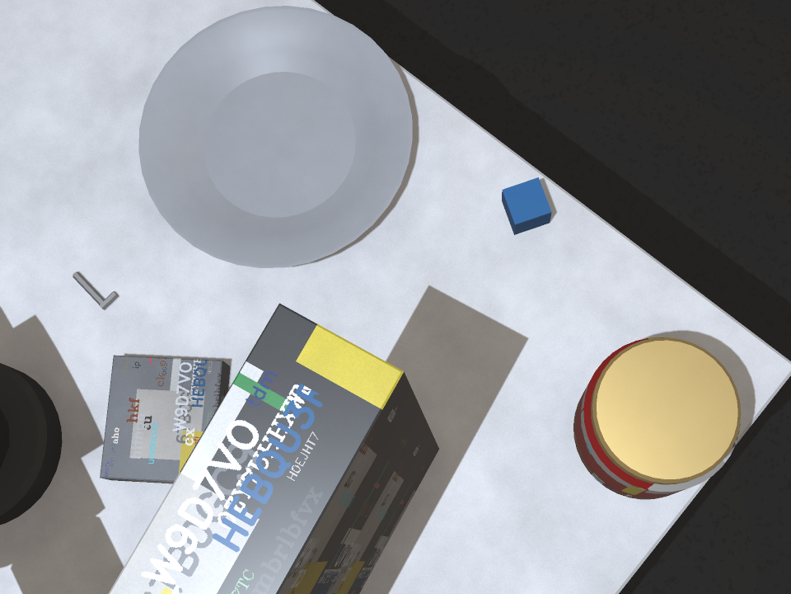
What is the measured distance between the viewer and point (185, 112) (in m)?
0.813

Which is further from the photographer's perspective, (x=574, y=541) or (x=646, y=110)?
(x=646, y=110)

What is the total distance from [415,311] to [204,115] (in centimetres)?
20.2

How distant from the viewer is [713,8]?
1.701 metres

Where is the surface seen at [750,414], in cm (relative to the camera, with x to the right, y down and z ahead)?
(22.5, 7.5, 74.9)

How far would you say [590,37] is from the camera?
170.6 centimetres

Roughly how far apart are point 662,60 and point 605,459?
1.147 m

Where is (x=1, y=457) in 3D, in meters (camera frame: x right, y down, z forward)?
(-0.247, 0.100, 0.740)

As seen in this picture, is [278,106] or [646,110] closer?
[278,106]

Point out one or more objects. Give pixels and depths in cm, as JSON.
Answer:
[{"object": "hex key", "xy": [94, 292], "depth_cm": 79.6}, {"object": "plate", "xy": [275, 137], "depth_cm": 81.1}]

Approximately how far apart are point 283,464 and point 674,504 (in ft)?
1.225

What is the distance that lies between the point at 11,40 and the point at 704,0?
114.7 centimetres

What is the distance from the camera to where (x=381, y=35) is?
68.19 inches

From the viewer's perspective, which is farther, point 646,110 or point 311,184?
point 646,110

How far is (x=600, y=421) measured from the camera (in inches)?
25.44

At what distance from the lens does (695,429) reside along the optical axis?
0.641m

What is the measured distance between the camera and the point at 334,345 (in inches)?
17.82

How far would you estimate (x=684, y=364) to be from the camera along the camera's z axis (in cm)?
64.9
